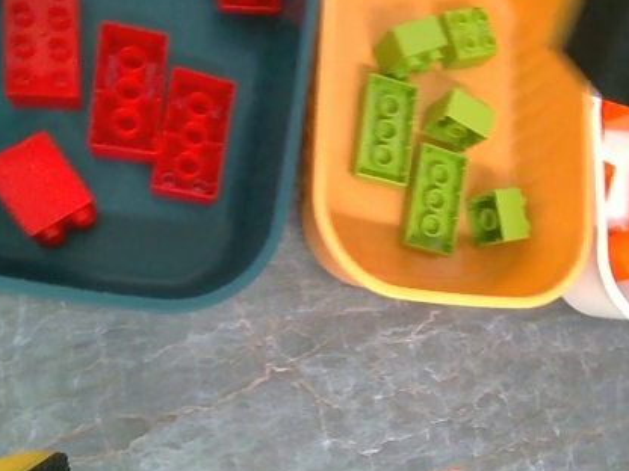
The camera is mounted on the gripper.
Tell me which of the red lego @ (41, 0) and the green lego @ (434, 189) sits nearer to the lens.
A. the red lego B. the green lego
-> A
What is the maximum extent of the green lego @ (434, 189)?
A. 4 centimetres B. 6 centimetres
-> B
